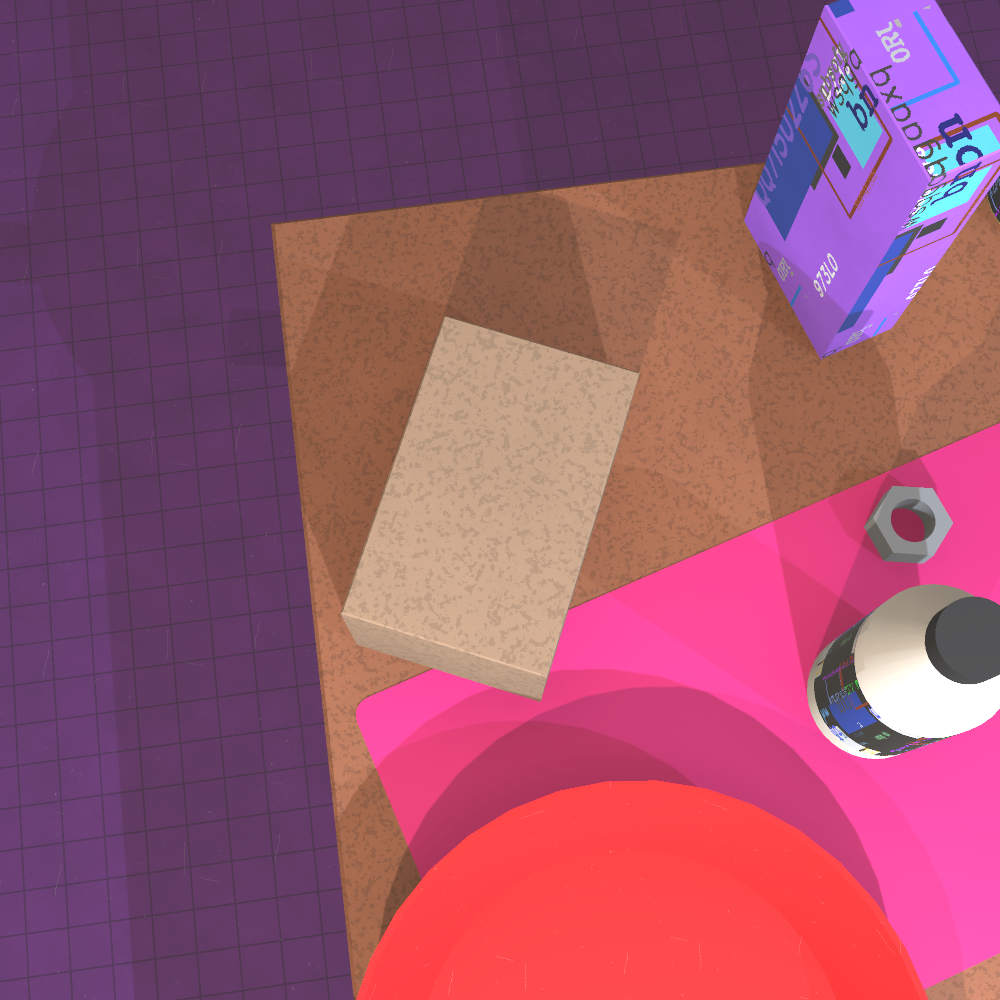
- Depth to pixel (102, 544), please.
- 57.6 inches
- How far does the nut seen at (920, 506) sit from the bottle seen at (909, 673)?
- 6.0 inches
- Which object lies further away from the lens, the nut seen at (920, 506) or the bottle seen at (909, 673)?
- The nut
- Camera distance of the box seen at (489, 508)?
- 23.5 inches
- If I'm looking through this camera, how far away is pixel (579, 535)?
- 23.4 inches
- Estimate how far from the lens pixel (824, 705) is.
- 24.6 inches
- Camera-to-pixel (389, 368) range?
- 27.4 inches
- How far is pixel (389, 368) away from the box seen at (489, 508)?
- 5.1 inches
